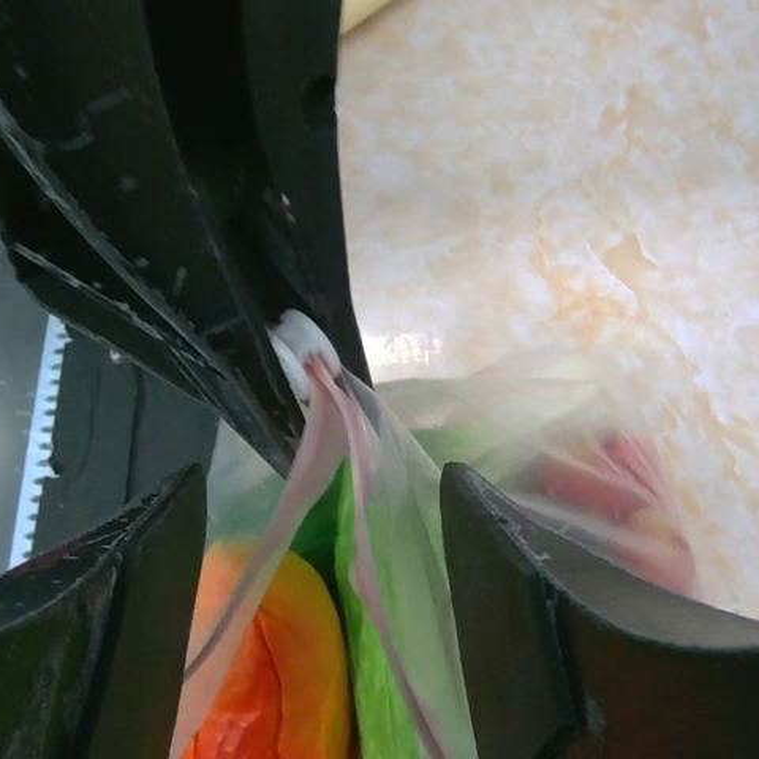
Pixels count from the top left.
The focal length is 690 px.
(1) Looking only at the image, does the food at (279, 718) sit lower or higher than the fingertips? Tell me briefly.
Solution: The food at (279, 718) is lower in the image.
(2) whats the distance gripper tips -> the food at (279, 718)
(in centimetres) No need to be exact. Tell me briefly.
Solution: Around 6 cm to the food at (279, 718).
